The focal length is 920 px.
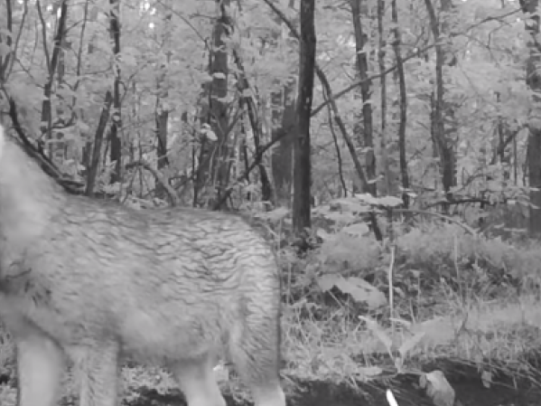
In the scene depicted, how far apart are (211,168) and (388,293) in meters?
0.75

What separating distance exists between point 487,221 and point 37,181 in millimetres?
2050

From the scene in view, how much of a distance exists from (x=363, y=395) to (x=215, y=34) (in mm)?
2290

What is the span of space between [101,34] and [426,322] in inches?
60.9

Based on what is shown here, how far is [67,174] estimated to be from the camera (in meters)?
2.42

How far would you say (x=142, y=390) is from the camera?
2.36 metres

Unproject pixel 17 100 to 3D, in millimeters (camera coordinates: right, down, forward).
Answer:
(-694, -280, 2575)

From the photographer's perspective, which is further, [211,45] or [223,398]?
[211,45]

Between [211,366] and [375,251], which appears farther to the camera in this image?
[375,251]

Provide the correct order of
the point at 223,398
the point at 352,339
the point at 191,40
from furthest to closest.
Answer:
the point at 191,40 → the point at 352,339 → the point at 223,398

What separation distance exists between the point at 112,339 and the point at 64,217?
28 cm

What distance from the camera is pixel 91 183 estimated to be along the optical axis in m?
2.57

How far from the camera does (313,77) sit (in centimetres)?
348

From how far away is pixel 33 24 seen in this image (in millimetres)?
2942

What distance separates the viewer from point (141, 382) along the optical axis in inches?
94.9

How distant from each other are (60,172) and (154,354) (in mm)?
606

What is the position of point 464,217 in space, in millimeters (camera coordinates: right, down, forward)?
(771, 57, 3615)

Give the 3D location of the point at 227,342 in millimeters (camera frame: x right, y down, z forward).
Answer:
(-99, 321, 2118)

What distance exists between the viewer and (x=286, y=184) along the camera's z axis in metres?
3.43

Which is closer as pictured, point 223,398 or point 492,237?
point 223,398

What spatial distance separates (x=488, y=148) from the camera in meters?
3.99

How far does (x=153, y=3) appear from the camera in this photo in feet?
12.4

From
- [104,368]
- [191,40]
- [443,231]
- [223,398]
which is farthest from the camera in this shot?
[191,40]
